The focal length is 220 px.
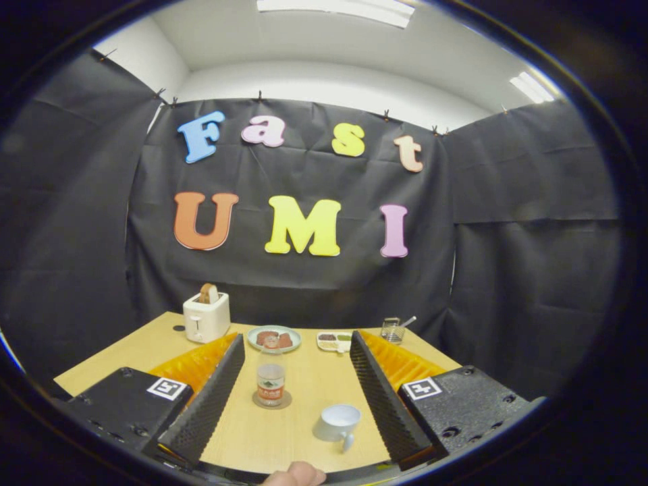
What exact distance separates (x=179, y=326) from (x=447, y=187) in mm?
1653

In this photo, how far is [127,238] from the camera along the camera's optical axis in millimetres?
766

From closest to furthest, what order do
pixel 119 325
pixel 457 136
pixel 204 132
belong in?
1. pixel 119 325
2. pixel 204 132
3. pixel 457 136

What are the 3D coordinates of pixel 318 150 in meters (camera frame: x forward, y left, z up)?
(1.069, 0.017, 0.559)

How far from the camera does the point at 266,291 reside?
3.054ft

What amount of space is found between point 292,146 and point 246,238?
1.951ft

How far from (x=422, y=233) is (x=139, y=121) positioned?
69.06 inches

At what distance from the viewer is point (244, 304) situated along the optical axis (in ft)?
2.957

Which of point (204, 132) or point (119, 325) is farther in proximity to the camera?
point (204, 132)

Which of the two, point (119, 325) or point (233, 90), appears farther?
point (233, 90)

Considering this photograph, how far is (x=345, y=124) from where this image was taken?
112.2 cm

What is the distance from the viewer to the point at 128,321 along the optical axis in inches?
27.67

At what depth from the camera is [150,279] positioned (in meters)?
0.812

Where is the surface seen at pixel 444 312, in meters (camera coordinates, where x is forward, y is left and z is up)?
(1.140, -0.745, -0.463)

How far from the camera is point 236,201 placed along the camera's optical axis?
0.950m

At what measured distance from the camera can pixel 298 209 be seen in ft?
3.329

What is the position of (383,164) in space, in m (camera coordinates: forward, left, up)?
(1.132, -0.338, 0.499)

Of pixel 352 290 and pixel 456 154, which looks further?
pixel 456 154

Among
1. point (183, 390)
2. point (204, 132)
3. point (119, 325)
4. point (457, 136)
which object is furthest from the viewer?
point (457, 136)

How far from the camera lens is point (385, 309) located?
3.495 feet

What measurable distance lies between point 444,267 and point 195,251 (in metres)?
1.321

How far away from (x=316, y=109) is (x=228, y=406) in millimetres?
1546

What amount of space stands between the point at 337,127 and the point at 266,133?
399 millimetres
